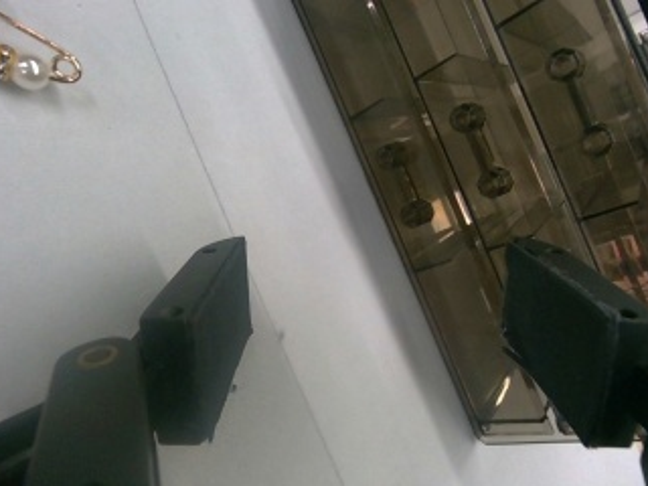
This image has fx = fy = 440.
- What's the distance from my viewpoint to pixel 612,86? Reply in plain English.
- Close to 5.1 in.
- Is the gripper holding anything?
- No, its jaws are open with nothing held between them.
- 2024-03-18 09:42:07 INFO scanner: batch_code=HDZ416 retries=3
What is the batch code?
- The batch code is HDZ416.
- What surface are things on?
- A plain white surface
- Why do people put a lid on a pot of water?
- A lid traps heat and steam, so the water boils faster.
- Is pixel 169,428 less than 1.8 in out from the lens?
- no
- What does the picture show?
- Two dark gripper jaws are open above a white surface, with a smoky see-through drawer organizer on the right and a gold-coloured pin with a pearl-like bead at the top left.
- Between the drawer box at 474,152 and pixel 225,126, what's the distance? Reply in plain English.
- Roughly 3.5 in.
